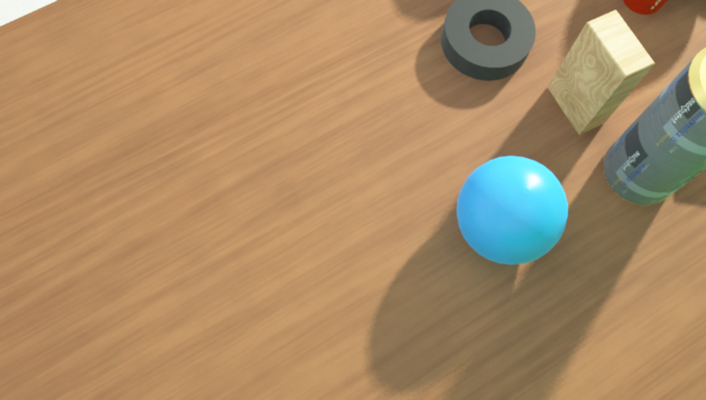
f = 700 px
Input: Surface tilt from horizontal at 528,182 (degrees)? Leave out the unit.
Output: 9
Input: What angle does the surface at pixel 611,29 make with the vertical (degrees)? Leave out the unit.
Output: 90
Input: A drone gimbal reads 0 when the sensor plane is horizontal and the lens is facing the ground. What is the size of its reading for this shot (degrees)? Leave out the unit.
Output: 20
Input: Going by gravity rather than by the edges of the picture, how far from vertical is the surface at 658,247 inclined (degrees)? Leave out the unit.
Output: 90
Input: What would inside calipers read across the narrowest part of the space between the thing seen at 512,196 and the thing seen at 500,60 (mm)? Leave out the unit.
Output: 82
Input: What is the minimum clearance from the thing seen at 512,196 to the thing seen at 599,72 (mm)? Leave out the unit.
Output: 62
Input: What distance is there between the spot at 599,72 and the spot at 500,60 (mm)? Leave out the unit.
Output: 79
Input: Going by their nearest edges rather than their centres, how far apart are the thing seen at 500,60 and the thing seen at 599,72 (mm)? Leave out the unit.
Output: 25
